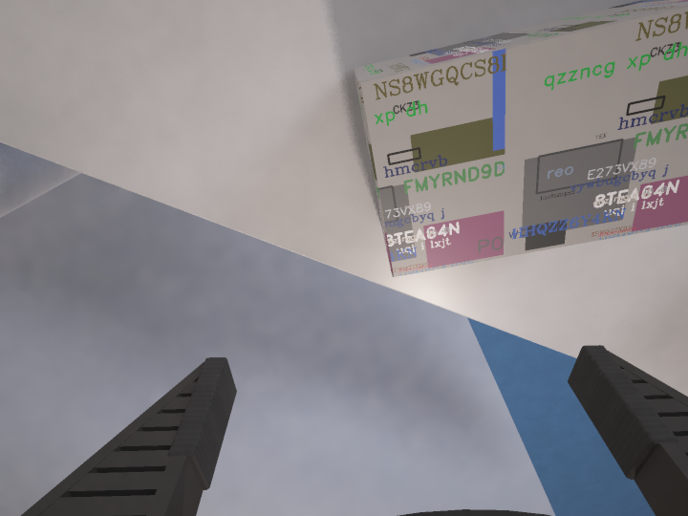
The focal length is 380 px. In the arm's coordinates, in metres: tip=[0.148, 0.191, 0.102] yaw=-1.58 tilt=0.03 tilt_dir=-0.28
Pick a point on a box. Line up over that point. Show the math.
Box: at (531, 138)
Going straight down, the gripper lands at: (367, 185)
Offset right in the picture: about 0.066 m
Offset up in the picture: about 0.041 m
Picture right, in the arm's axes = (cos(yaw), sin(yaw)) = (cos(-1.58), sin(-1.58)) = (-0.009, -1.000)
Picture up, in the arm's axes = (-sin(yaw), cos(yaw)) = (1.000, -0.009)
Move = offset right * picture right + offset up * picture up = 0.066 * (-0.009, -1.000) + 0.041 * (1.000, -0.009) = (0.040, -0.066) m
New position = tip + move = (0.148, 0.191) + (0.040, -0.066) = (0.188, 0.125) m
Distance to move = sqrt(0.040^2 + (-0.066)^2) = 0.077 m
Lined up before moving (within 0.02 m)? 0.077 >= 0.02, so no
